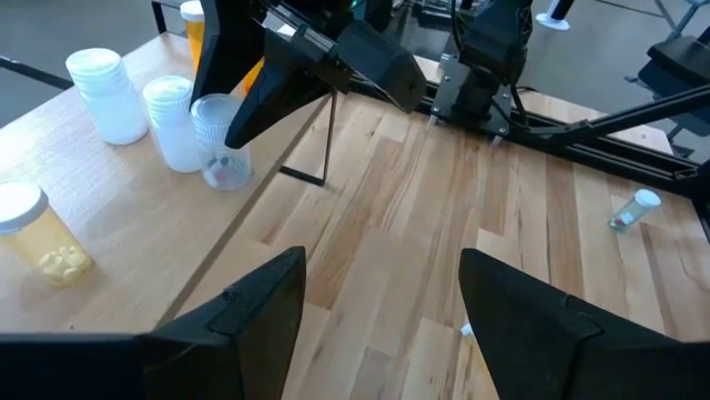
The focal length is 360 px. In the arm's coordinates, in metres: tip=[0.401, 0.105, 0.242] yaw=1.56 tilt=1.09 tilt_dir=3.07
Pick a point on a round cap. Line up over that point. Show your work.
Round cap: at (23, 196)
Where the gripper would land: below the picture
Offset right in the picture ≈ -0.159 m
Offset up in the picture ≈ 0.051 m
Picture right, in the arm's axes = (cos(yaw), sin(yaw)) = (cos(1.56), sin(1.56)) = (0.011, 1.000)
Picture up, in the arm's axes = (-sin(yaw), cos(yaw)) = (-1.000, 0.011)
Move = offset right × picture right + offset up × picture up = -0.159 × (0.011, 1.000) + 0.051 × (-1.000, 0.011) = (-0.053, -0.158) m
Goal = tip + move = (0.401, 0.105) + (-0.053, -0.158) = (0.348, -0.053) m
Length of the move = √((-0.053)² + (-0.158)²) = 0.167 m
Lined up to begin with (within 0.02 m)? 0.167 ≥ 0.02, so no
